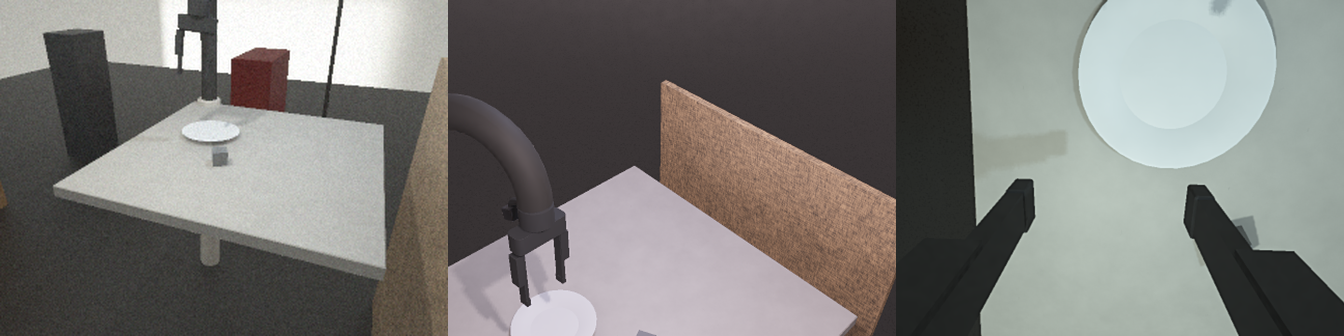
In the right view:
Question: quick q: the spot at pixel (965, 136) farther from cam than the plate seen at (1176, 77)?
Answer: yes

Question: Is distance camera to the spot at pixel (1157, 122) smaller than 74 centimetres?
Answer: yes

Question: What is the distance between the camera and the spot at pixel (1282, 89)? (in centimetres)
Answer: 29.3 centimetres

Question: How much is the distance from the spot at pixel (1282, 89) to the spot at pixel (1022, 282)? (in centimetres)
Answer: 38.2 centimetres

